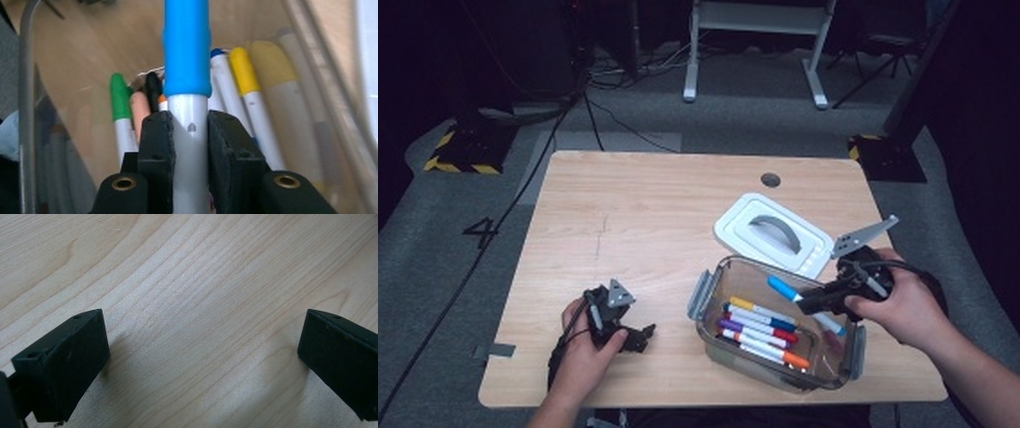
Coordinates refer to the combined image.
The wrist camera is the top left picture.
<question>Estimate the distance from the camera to the spot at pixel (219, 42).
Options: 19cm | 29cm | 12cm | 8cm</question>
<answer>29cm</answer>
<question>Check whether the distance from the camera to the spot at pixel (271, 100) exceeds 56cm.
Options: No | Yes</question>
<answer>No</answer>
<question>How far is the spot at pixel (30, 138) from me, looking through this camera?
Options: 8cm | 15cm</question>
<answer>15cm</answer>
